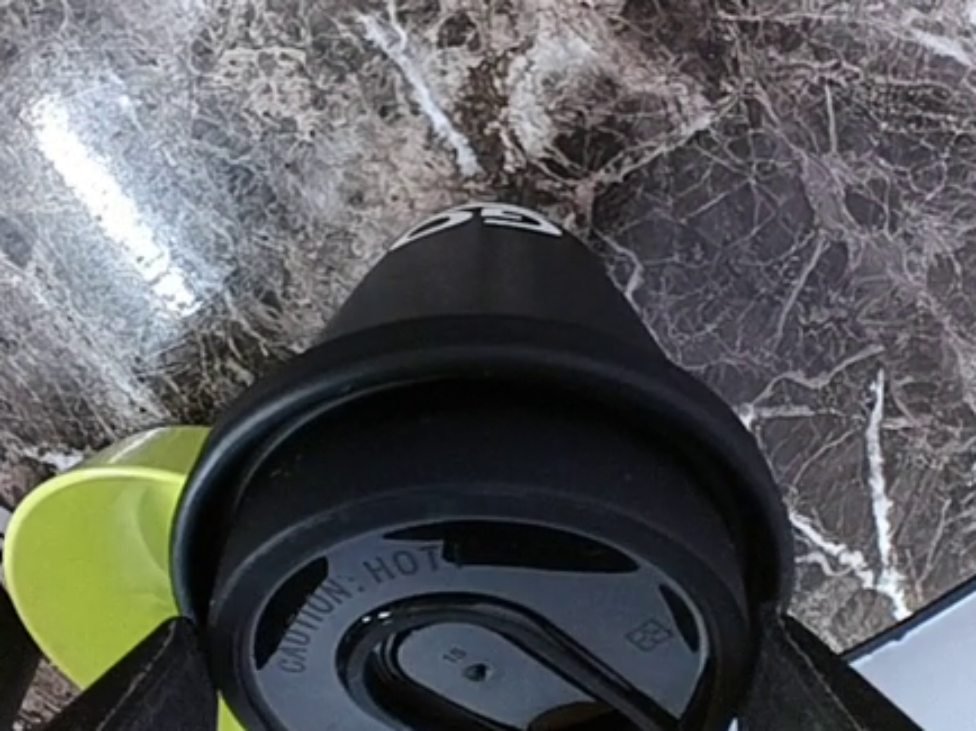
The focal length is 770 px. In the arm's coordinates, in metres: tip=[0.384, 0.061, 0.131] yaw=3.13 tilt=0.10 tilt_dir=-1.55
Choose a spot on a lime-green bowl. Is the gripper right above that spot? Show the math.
Lime-green bowl: at (84, 554)
Where the gripper would land: (479, 664)
Offset right in the picture ≈ -0.118 m
Offset up in the picture ≈ -0.063 m (measured in the arm's xy plane; from this camera angle, the point appears above the landing spot)
Picture right, in the arm's axes = (cos(yaw), sin(yaw)) = (cos(3.13), sin(3.13)) = (-1.000, 0.012)
Picture up, in the arm's axes = (-sin(yaw), cos(yaw)) = (-0.012, -1.000)
Move = offset right · picture right + offset up · picture up = -0.118 · (-1.000, 0.012) + (-0.063) · (-0.012, -1.000) = (0.119, 0.062) m
Target = tip + move = (0.384, 0.061) + (0.119, 0.062) = (0.503, 0.123) m
Distance to move = √(0.119² + 0.062²) = 0.134 m
Lined up (within 0.02 m)? 0.134 ≥ 0.02, so no
